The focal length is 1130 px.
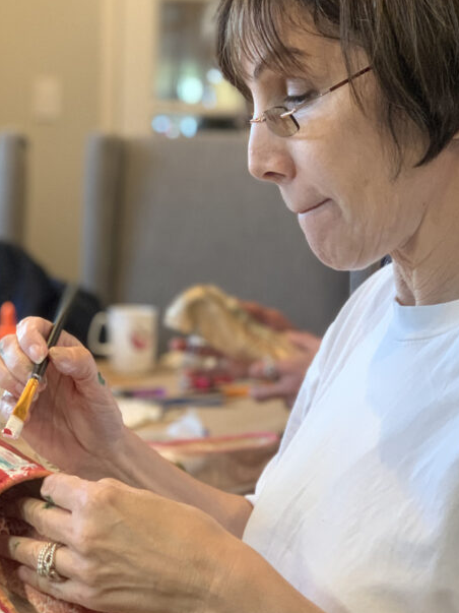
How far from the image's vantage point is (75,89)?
14.1 ft

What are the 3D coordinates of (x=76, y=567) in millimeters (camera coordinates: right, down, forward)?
(-95, 163, 702)

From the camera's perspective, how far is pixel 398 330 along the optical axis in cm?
89

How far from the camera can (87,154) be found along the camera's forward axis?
274 cm

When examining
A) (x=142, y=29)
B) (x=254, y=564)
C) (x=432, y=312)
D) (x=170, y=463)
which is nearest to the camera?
(x=254, y=564)

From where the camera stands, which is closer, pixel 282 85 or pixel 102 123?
pixel 282 85

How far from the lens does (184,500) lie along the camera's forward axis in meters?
1.04

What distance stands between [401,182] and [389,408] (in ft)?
0.55

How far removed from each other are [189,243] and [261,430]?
1110mm

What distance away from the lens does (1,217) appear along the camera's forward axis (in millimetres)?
2772

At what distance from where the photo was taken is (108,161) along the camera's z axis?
2719 millimetres

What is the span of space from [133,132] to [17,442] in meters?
3.41

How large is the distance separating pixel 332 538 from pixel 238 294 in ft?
6.10

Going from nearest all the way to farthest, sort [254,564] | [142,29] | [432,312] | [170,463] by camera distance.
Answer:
1. [254,564]
2. [432,312]
3. [170,463]
4. [142,29]

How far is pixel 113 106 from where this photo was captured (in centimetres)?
431

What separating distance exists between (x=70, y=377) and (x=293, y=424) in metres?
0.22

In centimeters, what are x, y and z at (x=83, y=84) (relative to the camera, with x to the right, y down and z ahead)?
(-55, -83, 429)

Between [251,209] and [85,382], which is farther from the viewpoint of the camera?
[251,209]

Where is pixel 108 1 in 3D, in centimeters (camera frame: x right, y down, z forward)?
(-45, -113, 425)

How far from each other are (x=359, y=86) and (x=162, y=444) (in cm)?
73

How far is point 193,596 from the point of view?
0.70 m

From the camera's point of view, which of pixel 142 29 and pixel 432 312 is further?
pixel 142 29

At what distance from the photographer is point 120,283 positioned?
2.74 m
